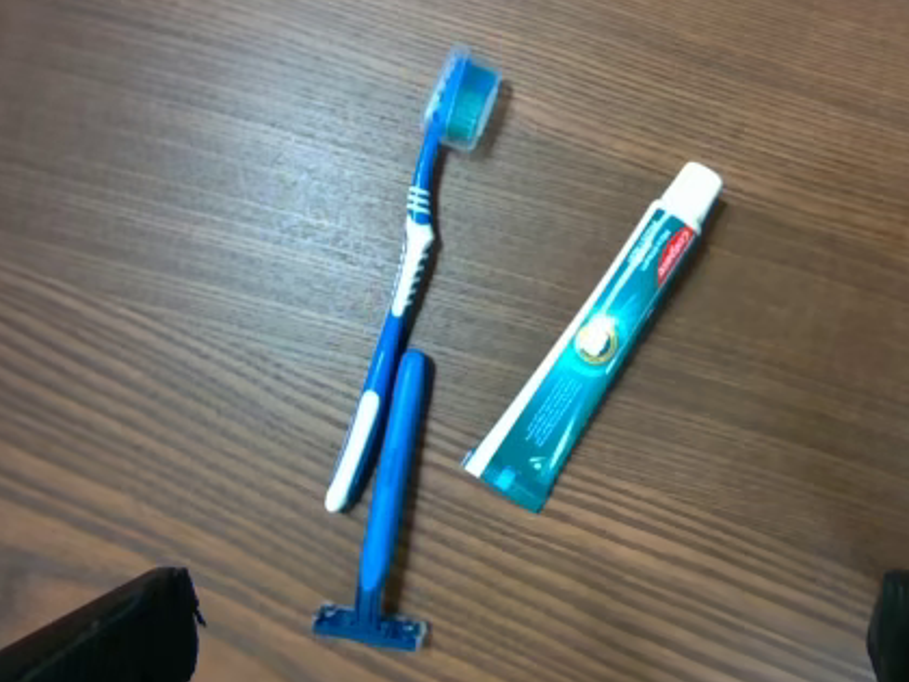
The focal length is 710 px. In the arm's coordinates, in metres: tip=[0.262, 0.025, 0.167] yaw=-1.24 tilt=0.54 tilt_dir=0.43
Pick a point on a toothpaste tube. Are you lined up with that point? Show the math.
Toothpaste tube: at (524, 449)
Where the gripper would land: (560, 479)
Gap right in the image ≈ -0.014 m
Gap up in the image ≈ 0.012 m
Image right, in the arm's axes = (cos(yaw), sin(yaw)) = (cos(-1.24), sin(-1.24)) = (0.325, -0.946)
Image up, in the arm's axes = (-sin(yaw), cos(yaw)) = (0.946, 0.325)
Move = gap right · image right + gap up · image up = -0.014 · (0.325, -0.946) + 0.012 · (0.946, 0.325) = (0.007, 0.017) m
Goal = tip + move = (0.262, 0.025) + (0.007, 0.017) = (0.269, 0.042) m
Distance to move = √(0.007² + 0.017²) = 0.018 m
Lined up (within 0.02 m)? 0.018 < 0.02, so yes
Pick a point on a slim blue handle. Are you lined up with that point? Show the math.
Slim blue handle: at (414, 371)
Where the gripper would land: (560, 479)
Gap right in the image ≈ -0.056 m
Gap up in the image ≈ 0.041 m
Image right, in the arm's axes = (cos(yaw), sin(yaw)) = (cos(-1.24), sin(-1.24)) = (0.325, -0.946)
Image up, in the arm's axes = (-sin(yaw), cos(yaw)) = (0.946, 0.325)
Move = gap right · image right + gap up · image up = -0.056 · (0.325, -0.946) + 0.041 · (0.946, 0.325) = (0.021, 0.066) m
Goal = tip + move = (0.262, 0.025) + (0.021, 0.066) = (0.283, 0.091) m
Distance to move = √(0.021² + 0.066²) = 0.069 m
Lined up (within 0.02 m)? 0.069 ≥ 0.02, so no
